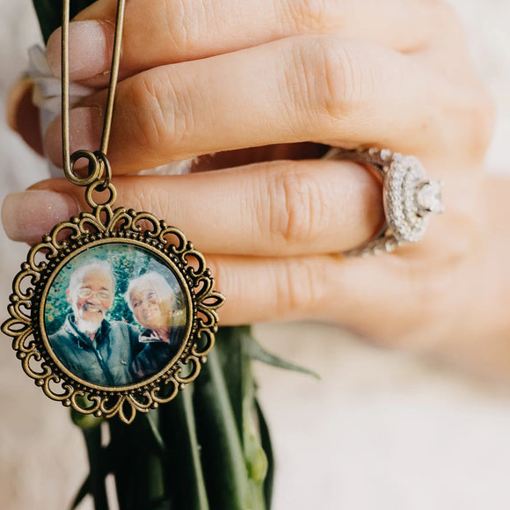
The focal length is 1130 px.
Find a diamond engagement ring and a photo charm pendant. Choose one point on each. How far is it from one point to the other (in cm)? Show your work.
Diamond engagement ring: pixel (397, 197), depth ≈ 18.2 cm
Photo charm pendant: pixel (112, 273), depth ≈ 17.7 cm
Difference across the image ≈ 4.8 cm
Depth difference = 18.2 − 17.7 = 0.5 cm
Total distance = √(difference across the image² + depth difference²) = √(4.8² + 0.5²) = 4.8 cm
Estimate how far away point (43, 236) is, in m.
0.175
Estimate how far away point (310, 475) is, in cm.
27.2
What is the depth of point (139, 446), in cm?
18.3
